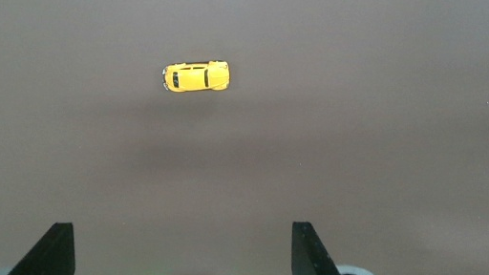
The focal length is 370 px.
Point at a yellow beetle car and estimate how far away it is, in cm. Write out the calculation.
Position in the image: (186, 76)
Edges: (163, 77), (229, 74)
Size in pixels = √((229 − 163)² + (77 − 74)²) = 66 px
Physical size ≈ 10.8 cm
Distance from the camera = focal length × physical size ÷ size in pixels = 370 × 10.8 ÷ 66 = 60.5 cm
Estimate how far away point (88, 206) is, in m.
0.683
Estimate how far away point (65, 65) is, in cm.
62.7
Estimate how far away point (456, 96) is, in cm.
63.3
